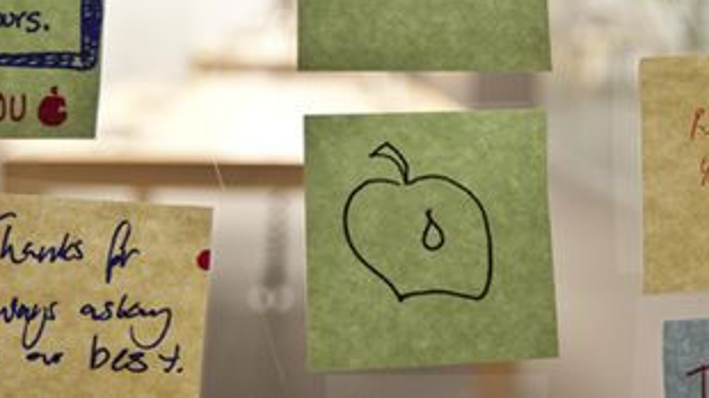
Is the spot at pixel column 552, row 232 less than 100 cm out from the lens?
yep
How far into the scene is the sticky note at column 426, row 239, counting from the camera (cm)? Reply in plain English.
It's about 55.4 cm away.
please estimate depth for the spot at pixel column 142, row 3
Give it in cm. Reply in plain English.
Maybe 54.7 cm.
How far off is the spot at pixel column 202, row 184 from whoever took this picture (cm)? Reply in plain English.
Roughly 55.7 cm.
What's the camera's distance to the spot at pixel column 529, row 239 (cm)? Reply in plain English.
The spot at pixel column 529, row 239 sits about 56.0 cm away.
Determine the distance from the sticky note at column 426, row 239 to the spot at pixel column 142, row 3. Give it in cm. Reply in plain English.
That's roughly 11.4 cm.
